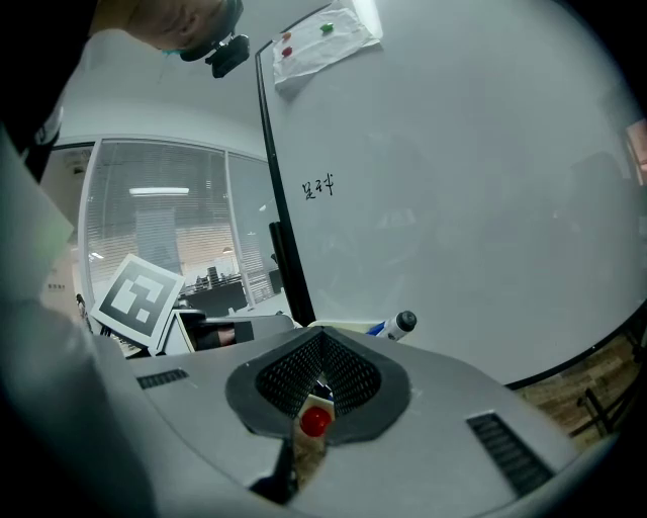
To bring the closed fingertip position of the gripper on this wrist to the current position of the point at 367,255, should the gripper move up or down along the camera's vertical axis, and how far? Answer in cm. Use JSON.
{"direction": "up", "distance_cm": 5.5}

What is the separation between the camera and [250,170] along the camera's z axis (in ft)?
4.686

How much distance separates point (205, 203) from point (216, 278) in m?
0.644

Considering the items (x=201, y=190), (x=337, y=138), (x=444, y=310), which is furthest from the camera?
(x=201, y=190)

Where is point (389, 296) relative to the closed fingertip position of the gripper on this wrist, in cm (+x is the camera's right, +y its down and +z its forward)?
(8.3, -0.7, 6.0)

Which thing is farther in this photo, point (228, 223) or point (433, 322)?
point (228, 223)

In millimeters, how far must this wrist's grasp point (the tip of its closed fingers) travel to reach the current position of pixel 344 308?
100

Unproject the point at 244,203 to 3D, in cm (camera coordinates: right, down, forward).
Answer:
(-78.3, -52.0, 134.1)

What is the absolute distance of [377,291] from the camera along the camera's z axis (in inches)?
6.82

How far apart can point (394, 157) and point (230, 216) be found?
144.6cm

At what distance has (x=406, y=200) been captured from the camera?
0.466ft

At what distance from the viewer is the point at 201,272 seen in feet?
3.252

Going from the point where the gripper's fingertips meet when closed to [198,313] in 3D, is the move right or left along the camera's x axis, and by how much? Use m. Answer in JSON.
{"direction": "left", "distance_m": 0.089}

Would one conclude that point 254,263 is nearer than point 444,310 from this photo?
No

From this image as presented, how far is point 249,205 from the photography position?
1.382 m

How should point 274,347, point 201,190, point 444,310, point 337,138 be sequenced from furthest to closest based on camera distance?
1. point 201,190
2. point 337,138
3. point 444,310
4. point 274,347

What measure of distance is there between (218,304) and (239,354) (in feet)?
4.245

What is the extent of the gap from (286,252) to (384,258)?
0.140 metres

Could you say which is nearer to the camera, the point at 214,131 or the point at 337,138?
the point at 337,138

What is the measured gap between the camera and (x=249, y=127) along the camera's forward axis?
1425 millimetres

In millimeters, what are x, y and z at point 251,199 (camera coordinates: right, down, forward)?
(-744, -583, 1408)

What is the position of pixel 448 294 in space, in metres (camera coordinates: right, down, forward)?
(0.132, 0.040, 0.134)

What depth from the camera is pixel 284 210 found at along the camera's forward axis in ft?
0.728

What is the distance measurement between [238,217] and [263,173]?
2.182 ft

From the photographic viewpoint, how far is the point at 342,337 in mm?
89

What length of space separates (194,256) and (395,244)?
4.431 ft

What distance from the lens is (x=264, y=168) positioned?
1.581 metres
